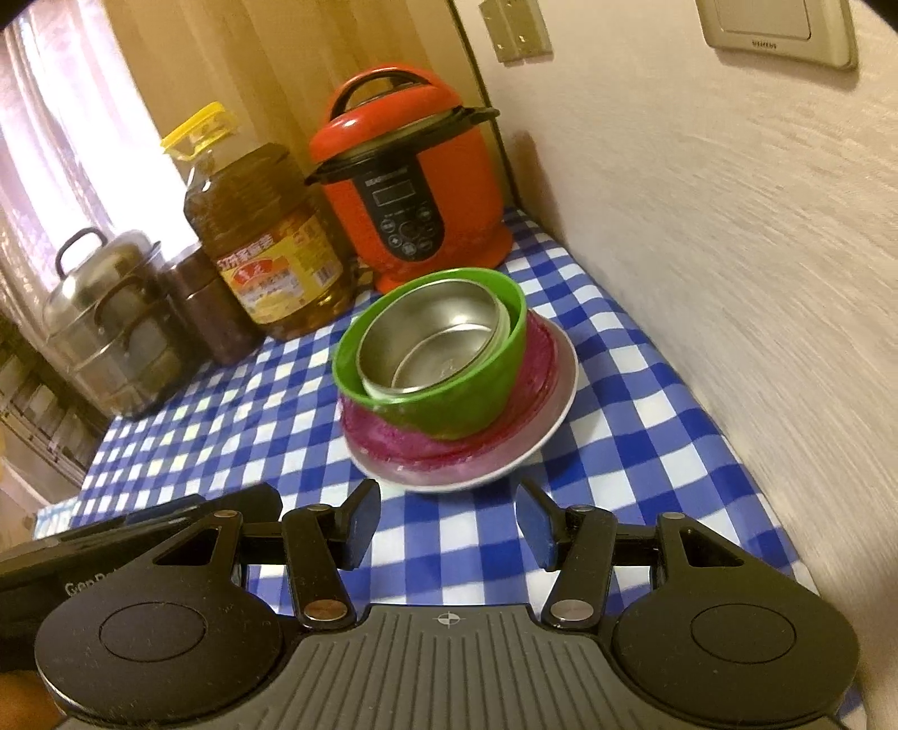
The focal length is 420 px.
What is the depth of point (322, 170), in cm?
45.2
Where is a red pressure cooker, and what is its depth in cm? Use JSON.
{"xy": [407, 178], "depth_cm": 40.9}
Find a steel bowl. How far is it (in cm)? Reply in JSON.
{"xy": [441, 325], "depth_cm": 34.4}
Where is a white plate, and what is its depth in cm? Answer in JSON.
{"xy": [547, 421], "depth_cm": 28.1}
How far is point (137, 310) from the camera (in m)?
0.524
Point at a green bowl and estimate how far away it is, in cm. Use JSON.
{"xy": [459, 406], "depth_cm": 26.8}
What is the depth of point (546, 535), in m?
0.090
